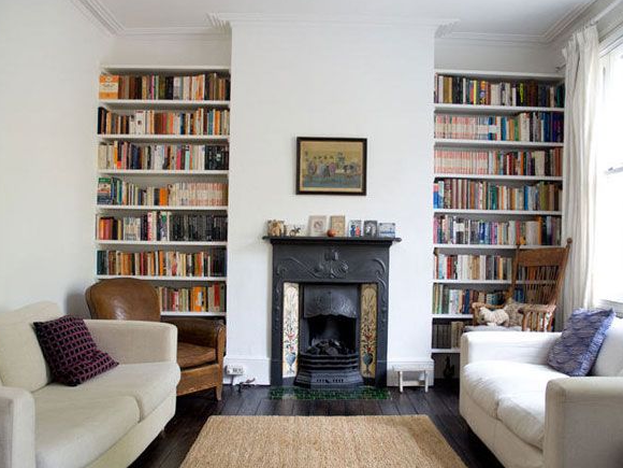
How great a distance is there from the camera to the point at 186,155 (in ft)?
14.4

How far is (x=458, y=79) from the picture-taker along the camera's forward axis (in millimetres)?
4368

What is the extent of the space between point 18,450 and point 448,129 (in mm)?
3884

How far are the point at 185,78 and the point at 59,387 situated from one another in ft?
9.27

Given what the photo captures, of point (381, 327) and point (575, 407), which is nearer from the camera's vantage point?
point (575, 407)

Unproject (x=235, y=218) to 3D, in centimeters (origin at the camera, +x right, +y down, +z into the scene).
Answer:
(-66, -13, 422)

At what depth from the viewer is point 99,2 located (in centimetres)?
405

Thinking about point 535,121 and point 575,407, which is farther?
point 535,121

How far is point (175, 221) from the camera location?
440 centimetres

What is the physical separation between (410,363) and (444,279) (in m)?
0.80

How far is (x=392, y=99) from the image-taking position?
13.9 feet

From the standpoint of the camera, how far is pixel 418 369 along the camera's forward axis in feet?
13.6

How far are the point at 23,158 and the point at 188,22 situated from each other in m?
1.96

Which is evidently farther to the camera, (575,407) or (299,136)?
(299,136)

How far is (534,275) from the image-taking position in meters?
4.15

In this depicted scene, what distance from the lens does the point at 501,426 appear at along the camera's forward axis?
2.51 metres

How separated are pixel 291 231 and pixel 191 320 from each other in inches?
43.6

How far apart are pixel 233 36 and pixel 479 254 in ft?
9.88

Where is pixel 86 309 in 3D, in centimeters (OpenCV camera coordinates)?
(-194, 65, 425)

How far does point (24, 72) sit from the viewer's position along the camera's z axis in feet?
10.8

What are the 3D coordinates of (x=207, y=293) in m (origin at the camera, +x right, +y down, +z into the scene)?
(-0.94, 0.53, 4.41)
